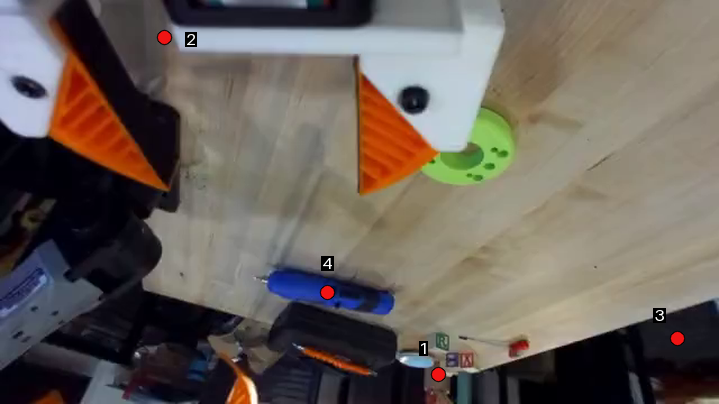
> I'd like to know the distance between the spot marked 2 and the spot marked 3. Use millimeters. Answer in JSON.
{"result_mm": 3414}
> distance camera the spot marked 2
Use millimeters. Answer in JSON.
{"result_mm": 343}
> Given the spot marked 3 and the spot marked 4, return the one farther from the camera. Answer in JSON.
{"result": "spot marked 3"}
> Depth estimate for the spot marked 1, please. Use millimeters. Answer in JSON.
{"result_mm": 969}
